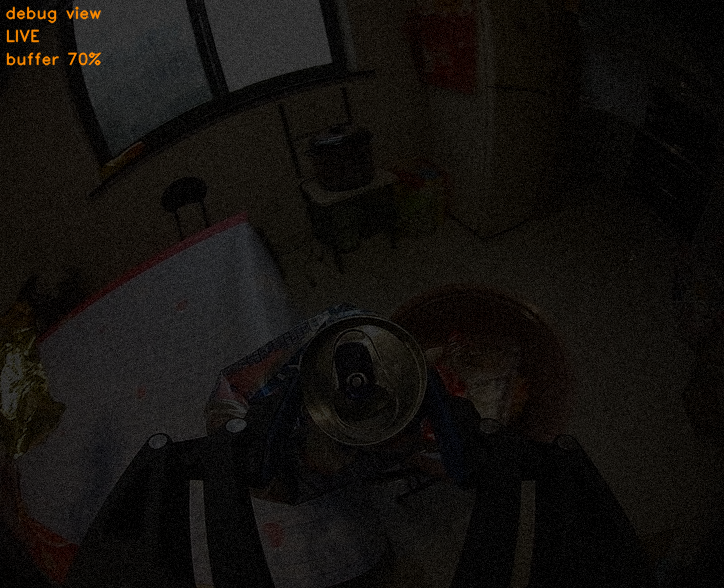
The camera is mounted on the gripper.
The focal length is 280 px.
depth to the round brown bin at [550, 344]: 29.9 cm.
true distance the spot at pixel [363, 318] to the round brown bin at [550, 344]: 31.6 cm.
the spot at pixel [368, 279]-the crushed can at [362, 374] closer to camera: The crushed can at [362, 374].
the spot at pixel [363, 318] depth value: 10.9 cm.
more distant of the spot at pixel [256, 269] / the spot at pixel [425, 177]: The spot at pixel [425, 177].
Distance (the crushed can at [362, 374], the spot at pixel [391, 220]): 137.0 cm.
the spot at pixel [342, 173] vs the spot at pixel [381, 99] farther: The spot at pixel [381, 99].
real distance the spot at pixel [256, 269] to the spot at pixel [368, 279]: 101.6 cm.
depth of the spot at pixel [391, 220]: 138.4 cm.
